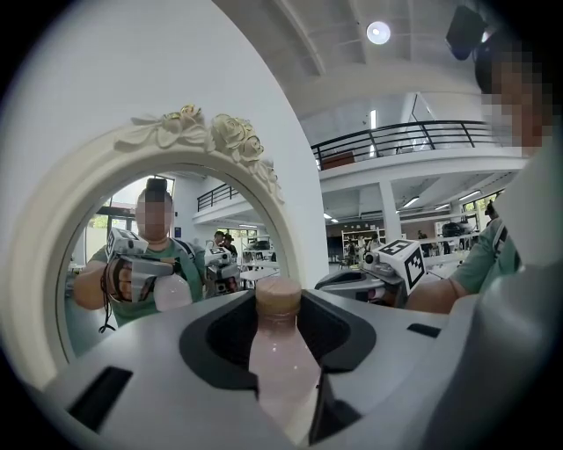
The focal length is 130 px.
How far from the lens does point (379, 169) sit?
222.6 cm

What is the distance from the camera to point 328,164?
2.968m

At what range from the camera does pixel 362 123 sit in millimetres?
3594

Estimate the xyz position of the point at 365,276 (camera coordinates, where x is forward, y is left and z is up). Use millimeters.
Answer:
(198, -145, -89)

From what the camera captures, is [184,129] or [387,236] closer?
[184,129]

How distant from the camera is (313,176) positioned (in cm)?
85.3

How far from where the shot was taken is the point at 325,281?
0.656 ft

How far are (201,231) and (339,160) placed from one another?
552.6cm

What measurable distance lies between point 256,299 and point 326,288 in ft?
0.420

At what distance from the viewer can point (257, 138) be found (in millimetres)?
205

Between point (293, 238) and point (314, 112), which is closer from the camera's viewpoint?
point (293, 238)

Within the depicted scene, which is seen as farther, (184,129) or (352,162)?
(352,162)

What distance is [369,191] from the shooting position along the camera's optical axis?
2852mm

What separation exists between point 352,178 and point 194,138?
2.989 meters

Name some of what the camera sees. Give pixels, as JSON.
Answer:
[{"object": "pale pink bottle", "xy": [281, 365]}]

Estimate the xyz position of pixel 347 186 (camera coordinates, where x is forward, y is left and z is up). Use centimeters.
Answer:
(256.6, -138.0, 80.6)

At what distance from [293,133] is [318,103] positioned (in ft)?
13.705

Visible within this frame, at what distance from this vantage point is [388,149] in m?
2.449
